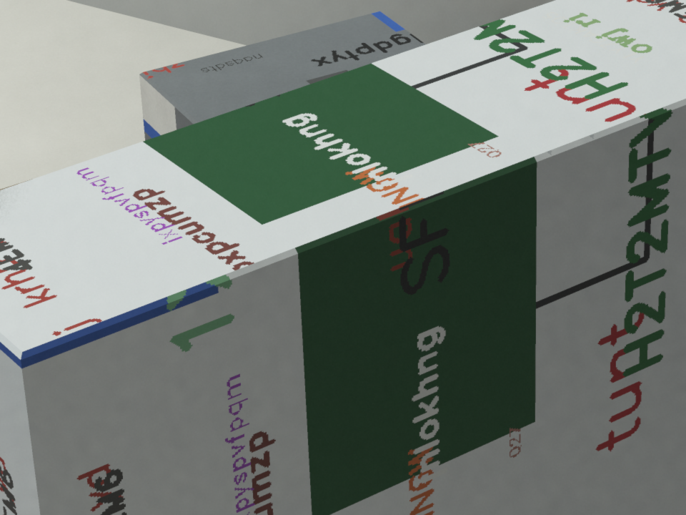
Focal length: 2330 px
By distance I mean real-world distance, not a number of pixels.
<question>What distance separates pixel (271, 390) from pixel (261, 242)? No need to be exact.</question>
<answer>~3 cm</answer>
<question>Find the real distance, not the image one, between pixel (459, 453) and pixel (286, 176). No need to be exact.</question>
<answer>~6 cm</answer>
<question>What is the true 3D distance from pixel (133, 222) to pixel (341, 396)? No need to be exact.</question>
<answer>~5 cm</answer>
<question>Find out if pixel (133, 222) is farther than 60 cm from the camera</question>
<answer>no</answer>
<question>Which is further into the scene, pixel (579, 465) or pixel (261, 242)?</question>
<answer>pixel (579, 465)</answer>
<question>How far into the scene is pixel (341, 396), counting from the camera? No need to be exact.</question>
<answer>~41 cm</answer>
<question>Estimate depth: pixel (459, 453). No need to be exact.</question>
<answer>~44 cm</answer>
